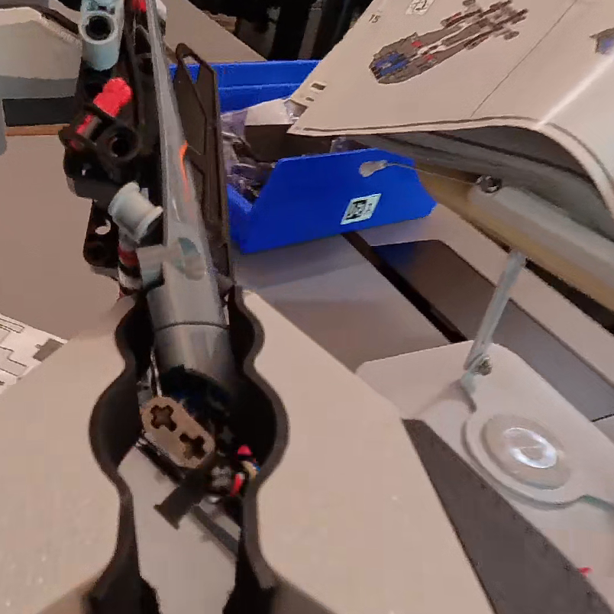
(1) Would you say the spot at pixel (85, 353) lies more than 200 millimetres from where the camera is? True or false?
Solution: false
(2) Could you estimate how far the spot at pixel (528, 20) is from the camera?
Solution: 38.9 centimetres.
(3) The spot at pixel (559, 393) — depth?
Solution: The camera is 54.0 centimetres from the spot at pixel (559, 393).
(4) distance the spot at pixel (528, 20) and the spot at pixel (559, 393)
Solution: Best guess: 28.6 centimetres.
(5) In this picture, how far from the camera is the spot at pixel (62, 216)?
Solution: The depth is 55.2 centimetres.
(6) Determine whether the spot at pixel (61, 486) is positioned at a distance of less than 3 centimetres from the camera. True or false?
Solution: false
